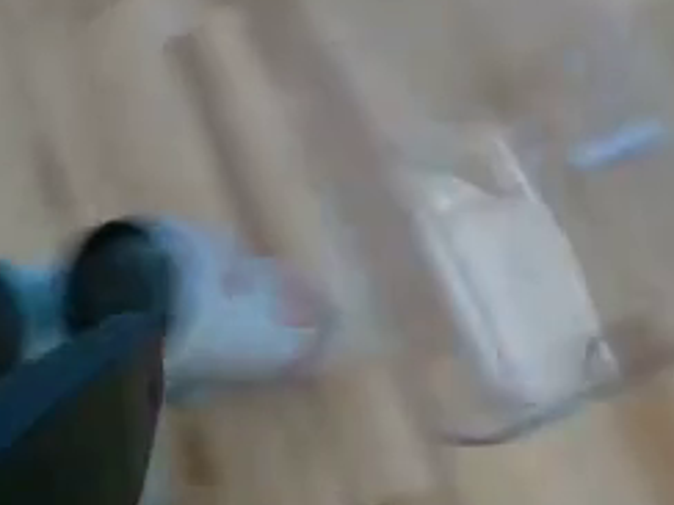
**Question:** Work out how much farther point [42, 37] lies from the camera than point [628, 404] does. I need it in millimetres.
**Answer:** 145 millimetres

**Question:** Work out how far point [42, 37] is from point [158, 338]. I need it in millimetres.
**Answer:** 481 millimetres

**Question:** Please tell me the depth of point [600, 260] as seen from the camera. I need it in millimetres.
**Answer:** 411 millimetres

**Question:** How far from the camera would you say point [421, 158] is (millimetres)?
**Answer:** 449 millimetres

